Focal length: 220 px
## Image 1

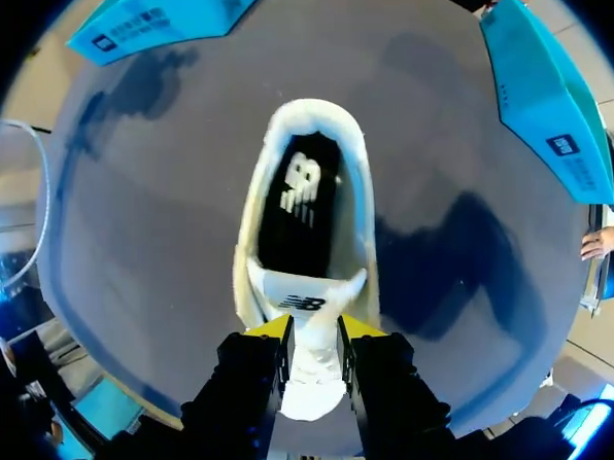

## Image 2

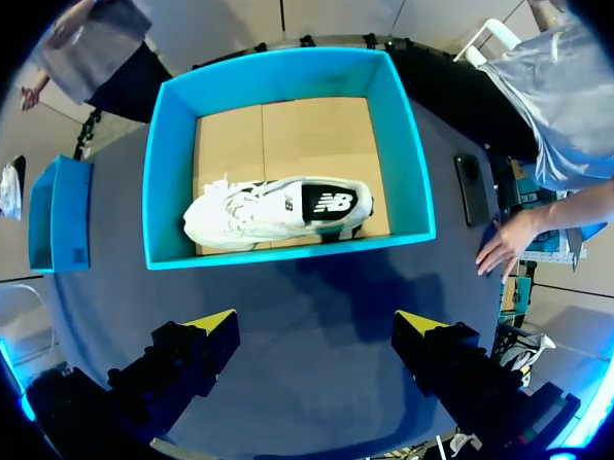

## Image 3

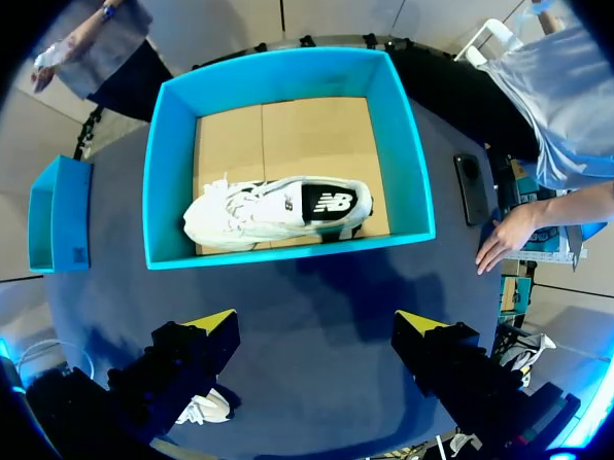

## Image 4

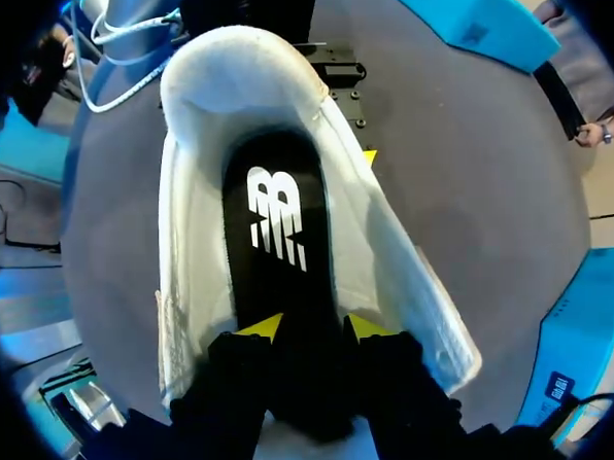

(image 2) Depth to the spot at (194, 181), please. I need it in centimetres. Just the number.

36.9

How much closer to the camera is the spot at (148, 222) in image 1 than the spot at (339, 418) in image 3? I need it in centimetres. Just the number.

14.1

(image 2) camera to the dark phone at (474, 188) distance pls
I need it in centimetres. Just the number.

36.7

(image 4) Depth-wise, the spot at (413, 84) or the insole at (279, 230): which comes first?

insole at (279, 230)

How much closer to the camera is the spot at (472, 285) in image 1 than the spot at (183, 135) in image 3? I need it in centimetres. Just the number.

12.0

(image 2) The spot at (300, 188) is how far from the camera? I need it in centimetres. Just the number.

25.3

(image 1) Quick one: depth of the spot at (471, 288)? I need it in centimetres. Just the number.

20.8

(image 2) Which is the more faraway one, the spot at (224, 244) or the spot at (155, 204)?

spot at (224, 244)

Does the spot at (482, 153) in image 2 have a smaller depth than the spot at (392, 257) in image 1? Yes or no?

No.

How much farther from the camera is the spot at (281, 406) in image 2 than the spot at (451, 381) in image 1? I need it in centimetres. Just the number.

13.5

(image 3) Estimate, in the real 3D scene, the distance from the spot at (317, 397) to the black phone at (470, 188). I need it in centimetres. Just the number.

55.6

